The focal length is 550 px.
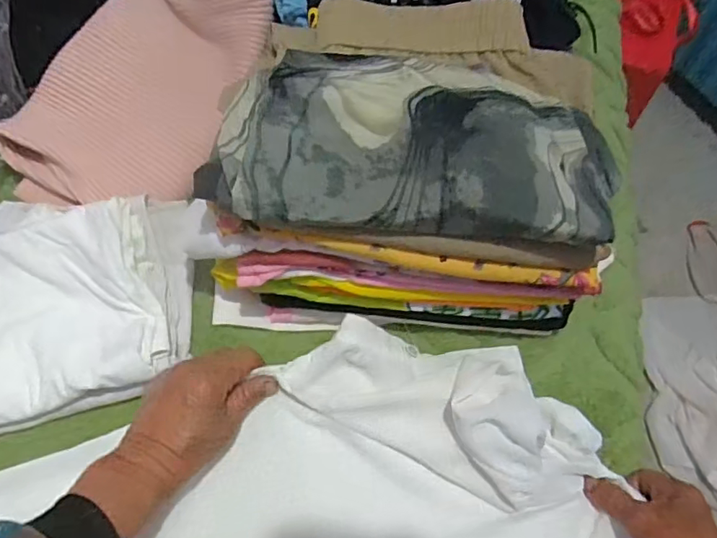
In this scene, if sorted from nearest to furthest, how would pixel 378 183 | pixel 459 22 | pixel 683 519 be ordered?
pixel 378 183 < pixel 683 519 < pixel 459 22

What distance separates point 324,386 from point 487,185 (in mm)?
195

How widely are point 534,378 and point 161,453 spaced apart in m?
0.298

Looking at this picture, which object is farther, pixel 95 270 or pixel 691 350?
pixel 691 350

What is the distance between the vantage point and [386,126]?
1.144ft

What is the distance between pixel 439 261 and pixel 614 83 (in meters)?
0.395

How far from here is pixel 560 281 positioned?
0.378 meters

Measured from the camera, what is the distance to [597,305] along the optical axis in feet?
1.666

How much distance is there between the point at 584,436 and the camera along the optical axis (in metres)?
0.429

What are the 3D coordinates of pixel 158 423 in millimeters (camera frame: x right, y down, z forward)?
(-134, 103, 367)

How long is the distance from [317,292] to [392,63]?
0.178 m

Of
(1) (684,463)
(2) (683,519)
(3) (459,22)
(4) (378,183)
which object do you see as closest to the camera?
(4) (378,183)

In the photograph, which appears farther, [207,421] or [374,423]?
[374,423]

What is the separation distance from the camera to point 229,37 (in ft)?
1.814

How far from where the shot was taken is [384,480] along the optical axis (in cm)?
41.0

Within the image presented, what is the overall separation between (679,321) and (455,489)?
0.720m

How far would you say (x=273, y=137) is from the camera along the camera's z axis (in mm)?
351

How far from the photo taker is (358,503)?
0.404m

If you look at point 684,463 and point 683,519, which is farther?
point 684,463

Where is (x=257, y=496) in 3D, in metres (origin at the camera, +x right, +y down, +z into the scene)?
(-0.074, 0.167, 0.404)

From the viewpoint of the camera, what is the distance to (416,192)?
0.343m

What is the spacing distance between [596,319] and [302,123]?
1.063ft

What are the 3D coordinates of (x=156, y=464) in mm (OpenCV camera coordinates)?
(-129, 125, 352)
